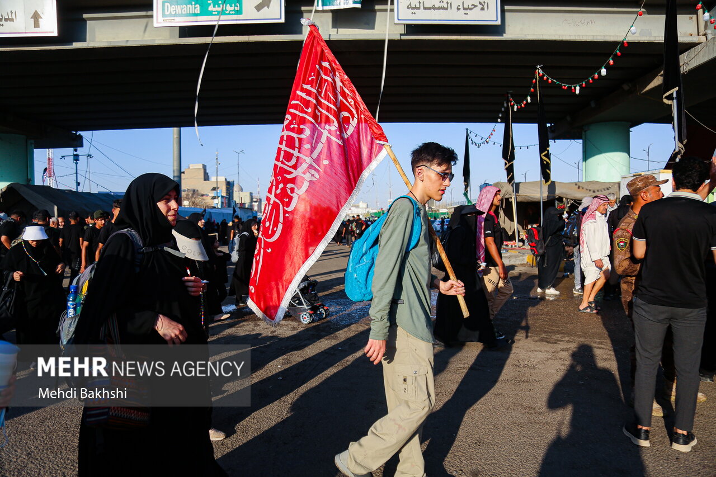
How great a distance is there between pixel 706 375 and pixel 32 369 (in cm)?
739

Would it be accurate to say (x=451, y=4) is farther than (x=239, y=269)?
Yes

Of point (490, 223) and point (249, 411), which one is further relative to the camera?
point (490, 223)

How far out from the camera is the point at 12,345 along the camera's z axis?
1388mm

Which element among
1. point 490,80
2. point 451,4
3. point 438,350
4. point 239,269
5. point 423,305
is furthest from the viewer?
point 490,80

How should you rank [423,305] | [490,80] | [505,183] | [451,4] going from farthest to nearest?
[505,183] > [490,80] > [451,4] > [423,305]

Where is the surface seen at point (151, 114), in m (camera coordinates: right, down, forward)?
(-9.38, -5.63, 20.80)

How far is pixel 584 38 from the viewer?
13391 millimetres

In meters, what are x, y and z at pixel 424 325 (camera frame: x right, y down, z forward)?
(0.38, 0.50, 2.63)

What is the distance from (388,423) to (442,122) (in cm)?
2155

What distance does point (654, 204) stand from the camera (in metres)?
3.34

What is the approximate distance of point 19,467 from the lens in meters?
3.15

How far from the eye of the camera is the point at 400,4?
42.6ft

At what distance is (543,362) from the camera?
17.5 feet

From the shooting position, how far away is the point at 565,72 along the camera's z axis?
1614 cm

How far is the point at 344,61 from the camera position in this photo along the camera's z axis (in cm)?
1494

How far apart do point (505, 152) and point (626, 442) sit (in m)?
15.2

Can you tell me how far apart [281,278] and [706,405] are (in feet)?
12.8

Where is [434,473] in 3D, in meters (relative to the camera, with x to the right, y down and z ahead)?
(0.50, 1.54, 3.00)

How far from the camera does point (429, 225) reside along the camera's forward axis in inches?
111

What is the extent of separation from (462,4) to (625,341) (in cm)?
1049

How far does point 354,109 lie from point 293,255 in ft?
4.00

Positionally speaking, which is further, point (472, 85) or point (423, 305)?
point (472, 85)
